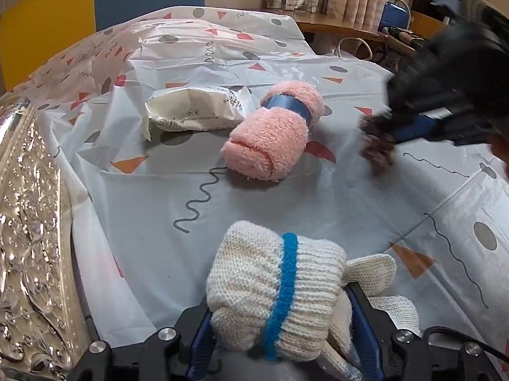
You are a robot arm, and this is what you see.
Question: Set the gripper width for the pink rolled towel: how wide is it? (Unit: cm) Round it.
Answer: 5cm.

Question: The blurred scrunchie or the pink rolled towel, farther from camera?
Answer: The blurred scrunchie.

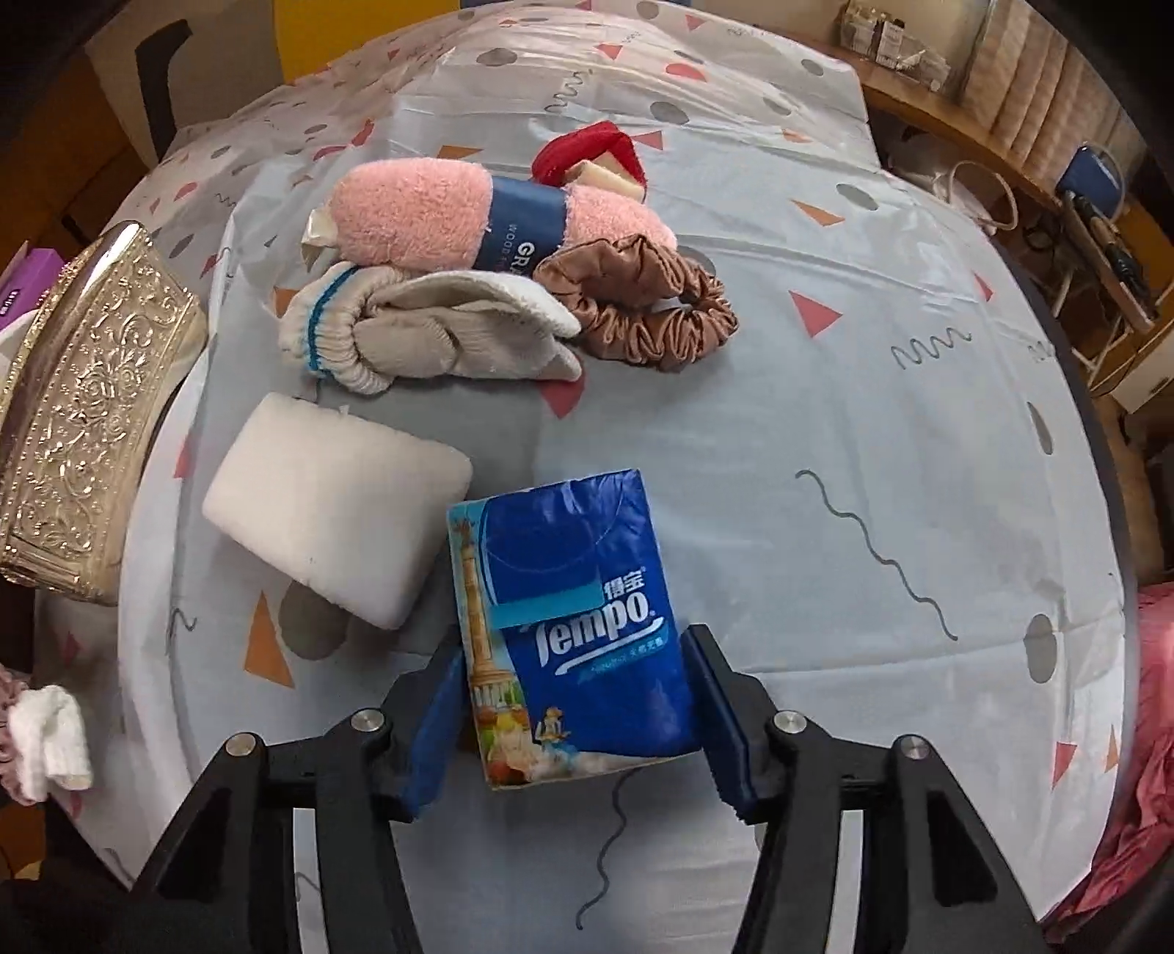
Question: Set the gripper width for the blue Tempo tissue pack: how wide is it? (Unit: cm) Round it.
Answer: 5cm.

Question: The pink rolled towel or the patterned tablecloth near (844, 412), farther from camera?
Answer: The patterned tablecloth.

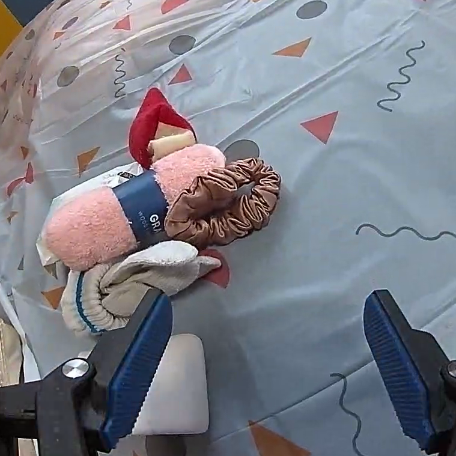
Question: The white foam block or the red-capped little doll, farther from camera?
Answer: The red-capped little doll.

